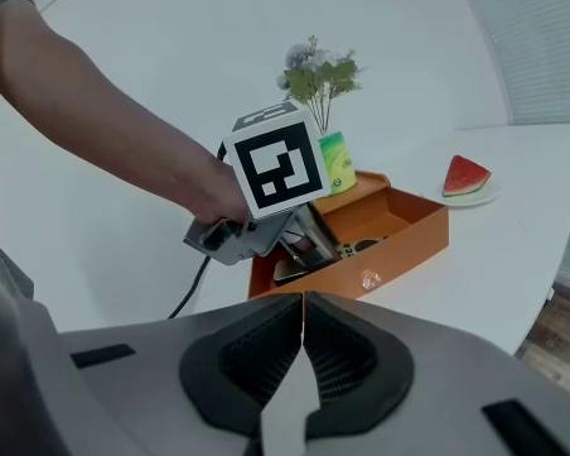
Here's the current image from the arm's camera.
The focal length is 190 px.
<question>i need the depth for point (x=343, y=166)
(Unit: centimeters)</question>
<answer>31.0</answer>
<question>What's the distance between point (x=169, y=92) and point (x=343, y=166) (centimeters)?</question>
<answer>58.4</answer>
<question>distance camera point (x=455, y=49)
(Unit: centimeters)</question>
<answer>42.1</answer>
